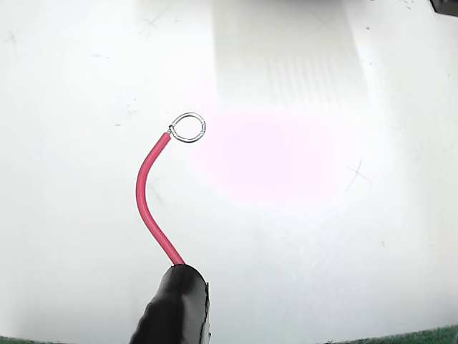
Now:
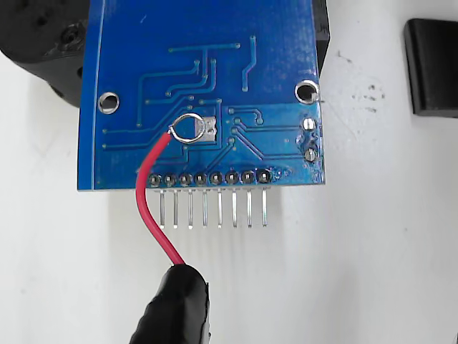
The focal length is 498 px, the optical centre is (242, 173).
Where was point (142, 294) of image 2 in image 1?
[247, 114]
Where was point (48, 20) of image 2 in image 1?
out of view
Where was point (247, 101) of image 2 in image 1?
out of view
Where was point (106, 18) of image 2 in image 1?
out of view
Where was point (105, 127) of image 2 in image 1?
out of view
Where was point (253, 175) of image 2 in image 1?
out of view
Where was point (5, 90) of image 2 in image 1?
out of view
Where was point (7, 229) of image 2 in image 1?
[108, 74]
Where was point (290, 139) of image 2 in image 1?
out of view
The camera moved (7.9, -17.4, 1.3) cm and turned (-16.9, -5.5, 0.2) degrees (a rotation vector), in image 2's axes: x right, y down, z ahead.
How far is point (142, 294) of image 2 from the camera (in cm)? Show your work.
In image 1: (247, 114)
Lens distortion: too large to triangulate
Depth: about 24.1 cm
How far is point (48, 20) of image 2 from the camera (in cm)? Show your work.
In image 1: out of view, so can't triangulate
Depth: about 18.9 cm
